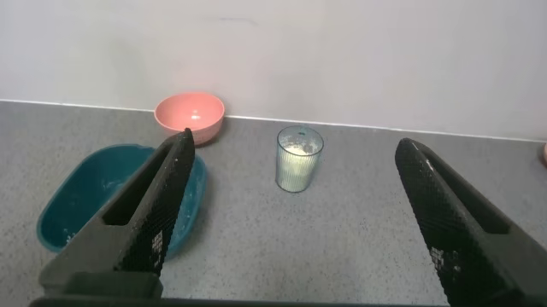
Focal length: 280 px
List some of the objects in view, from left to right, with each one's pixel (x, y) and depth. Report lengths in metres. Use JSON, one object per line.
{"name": "teal plastic basin", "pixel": [102, 173], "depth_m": 0.480}
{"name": "pink bowl", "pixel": [202, 112], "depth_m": 0.657}
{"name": "ribbed glass cup", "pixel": [299, 148], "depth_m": 0.517}

